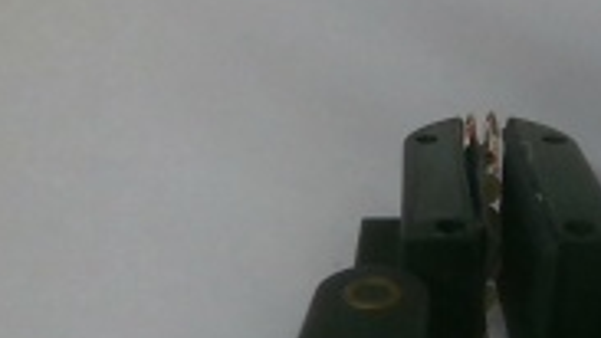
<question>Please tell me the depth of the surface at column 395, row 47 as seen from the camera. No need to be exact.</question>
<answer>14 cm.</answer>
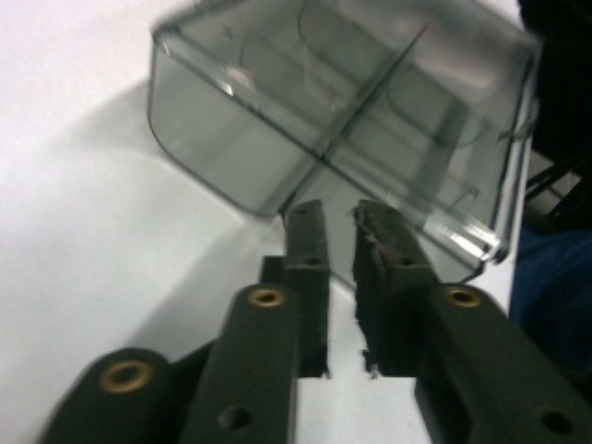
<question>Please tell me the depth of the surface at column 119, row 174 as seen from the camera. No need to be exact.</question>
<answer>14 cm.</answer>
